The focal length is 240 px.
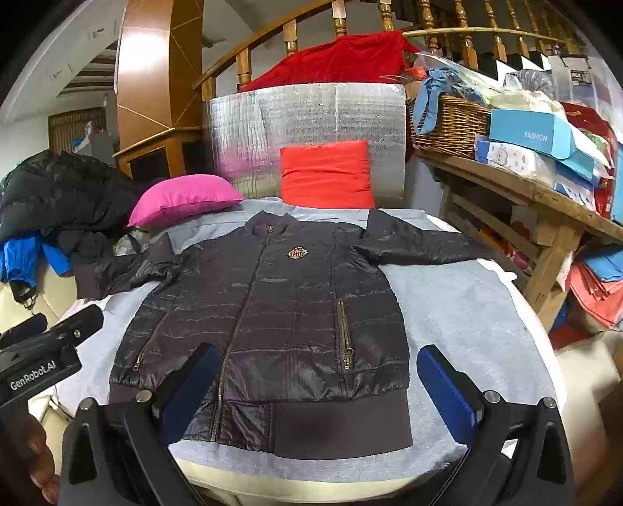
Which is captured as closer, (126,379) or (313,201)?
(126,379)

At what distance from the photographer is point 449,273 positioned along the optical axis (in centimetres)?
47.9

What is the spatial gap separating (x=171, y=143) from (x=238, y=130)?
0.336 metres

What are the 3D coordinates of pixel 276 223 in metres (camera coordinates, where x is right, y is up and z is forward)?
(-0.122, 0.156, 0.729)

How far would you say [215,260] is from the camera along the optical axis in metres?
0.573

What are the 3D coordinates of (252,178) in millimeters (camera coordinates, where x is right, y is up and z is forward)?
(-328, 492, 1141)

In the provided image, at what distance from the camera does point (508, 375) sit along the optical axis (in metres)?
0.252

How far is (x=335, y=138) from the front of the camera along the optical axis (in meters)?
1.001

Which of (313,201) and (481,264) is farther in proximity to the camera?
(313,201)

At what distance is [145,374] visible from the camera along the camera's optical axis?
271 mm

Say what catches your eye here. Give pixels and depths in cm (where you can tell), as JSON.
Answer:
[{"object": "wicker basket", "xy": [447, 124], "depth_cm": 58.9}, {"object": "wooden shelf", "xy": [525, 190]}]

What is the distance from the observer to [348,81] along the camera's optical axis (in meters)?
0.825

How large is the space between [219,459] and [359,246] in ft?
1.497

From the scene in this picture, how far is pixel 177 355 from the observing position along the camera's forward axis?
12.15 inches

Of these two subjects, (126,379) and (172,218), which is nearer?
(126,379)

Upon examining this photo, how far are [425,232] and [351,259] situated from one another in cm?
25.5

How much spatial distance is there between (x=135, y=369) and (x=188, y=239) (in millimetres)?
519

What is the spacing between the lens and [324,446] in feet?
0.713
